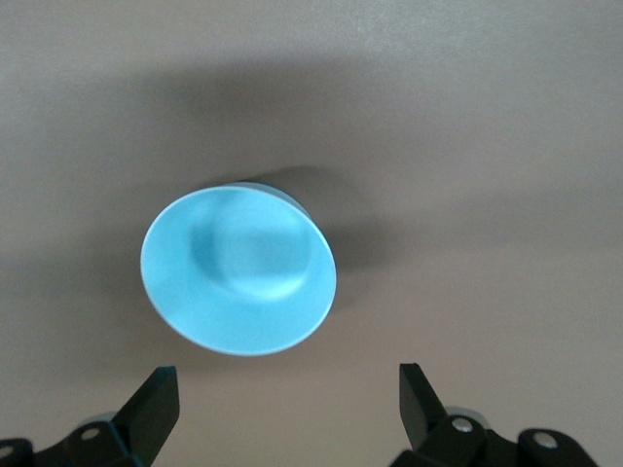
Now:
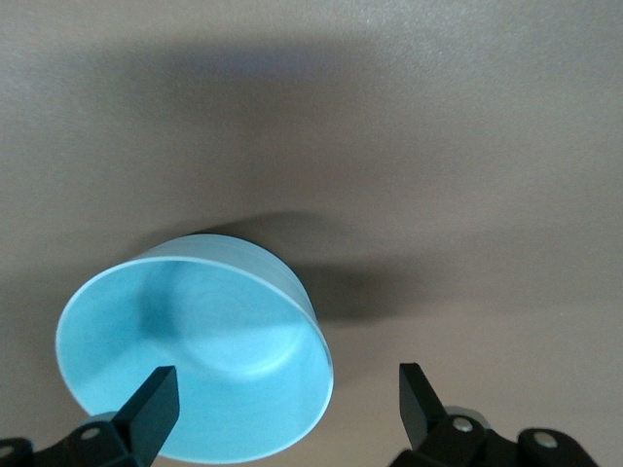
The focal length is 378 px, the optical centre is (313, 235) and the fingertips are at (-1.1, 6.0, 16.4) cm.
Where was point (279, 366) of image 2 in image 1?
[295, 289]
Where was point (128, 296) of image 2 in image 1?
[184, 230]
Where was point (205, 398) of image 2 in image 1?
[240, 314]
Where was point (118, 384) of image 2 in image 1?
[179, 300]
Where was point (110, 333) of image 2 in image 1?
[172, 259]
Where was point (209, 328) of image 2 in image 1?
[243, 259]
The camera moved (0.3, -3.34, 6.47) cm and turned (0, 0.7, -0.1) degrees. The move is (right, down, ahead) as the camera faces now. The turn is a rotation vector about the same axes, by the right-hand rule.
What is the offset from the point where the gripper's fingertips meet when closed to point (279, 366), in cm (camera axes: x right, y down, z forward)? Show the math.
Same point in image 1: (295, 289)
Lens distortion: small
Corrected for the turn = (295, 289) rotated by (0, -0.7, 0.1) degrees = (290, 289)
Shift in y = 289 − 366 = -77 px
Pixels from centre = 289 − 235 = 54 px
Depth = (focal length × move down − pixels from centre × move ahead) / shift = (378 × (-3.34) − 54 × 6.47) / (-77) = (-1262.52 − 349.38) / (-77) = -1611.9 / (-77) = 20.9 cm
Right of the camera = (x − centre x) × depth / focal length = (279 − 313) × 20.9 / 378 = -1.9 cm
Down from the camera = (y − centre y) × depth / focal length = (366 − 235) × 20.9 / 378 = 7.2 cm
From the fingertips = (right, down, depth) − fingertips = (-1.9, 7.2, 20.9) − (-1.1, 6.0, 16.4) = (-0.8, 1.2, 4.5) cm
If I closed now, would that point be between the fingertips? no
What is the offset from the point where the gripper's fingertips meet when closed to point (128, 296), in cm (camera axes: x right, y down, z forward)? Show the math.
Same point in image 1: (184, 230)
Lens distortion: small
Corrected for the turn = (184, 230) rotated by (0, -0.7, 0.1) degrees = (179, 230)
Shift in y = 230 − 296 = -66 px
Pixels from centre = 230 − 235 = -5 px
Depth = (focal length × move down − pixels from centre × move ahead) / shift = (378 × (-3.34) − (-5) × 6.47) / (-66) = (-1262.52 − (-32.35)) / (-66) = -1230.17 / (-66) = 18.6 cm
Right of the camera = (x − centre x) × depth / focal length = (128 − 313) × 18.6 / 378 = -9.1 cm
Down from the camera = (y − centre y) × depth / focal length = (296 − 235) × 18.6 / 378 = 3.0 cm
From the fingertips = (right, down, depth) − fingertips = (-9.1, 3.0, 18.6) − (-1.1, 6.0, 16.4) = (-8.0, -3.0, 2.2) cm
If I closed now, would that point be between the fingertips? no
